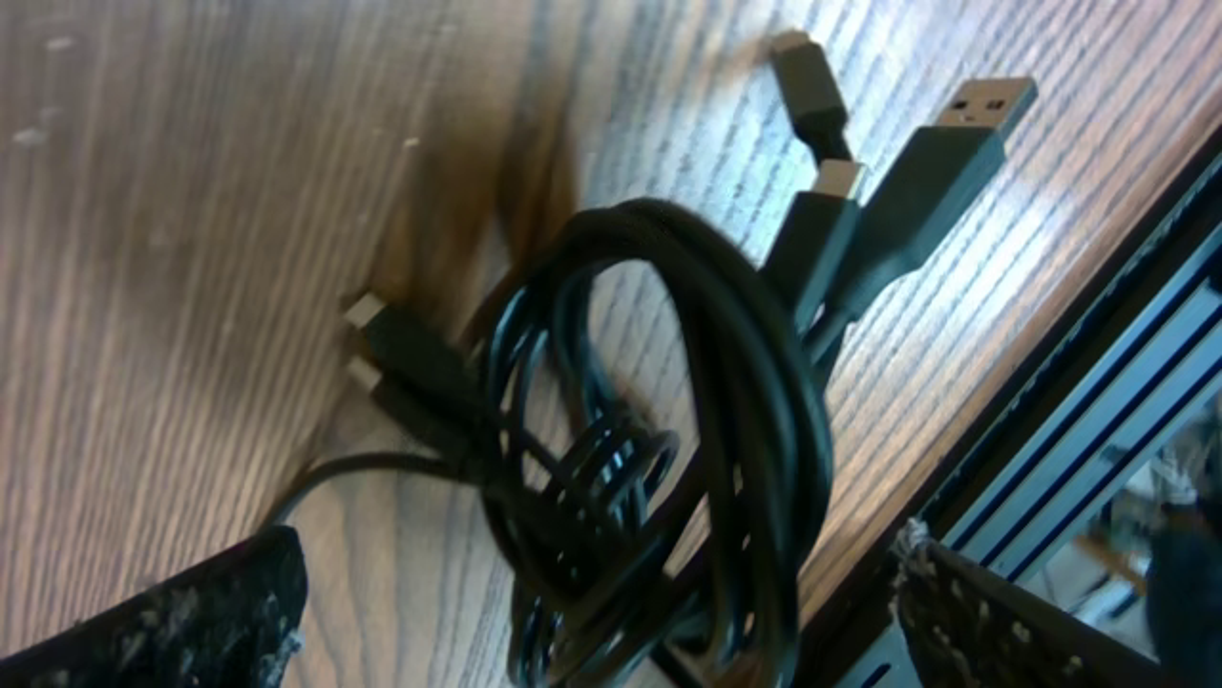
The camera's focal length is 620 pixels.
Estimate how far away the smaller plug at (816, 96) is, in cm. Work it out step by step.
Real span: about 1.0 cm
Edge pixels: (787, 107), (837, 89)
Span in the image = sqrt((837 - 787)^2 + (107 - 89)^2) = 53 px
Depth = focal length * real span / span in the image = 620 * 1.0 / 53 = 11.7 cm
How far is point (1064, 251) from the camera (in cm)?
19.2
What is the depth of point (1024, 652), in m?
0.068
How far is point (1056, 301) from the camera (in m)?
0.202
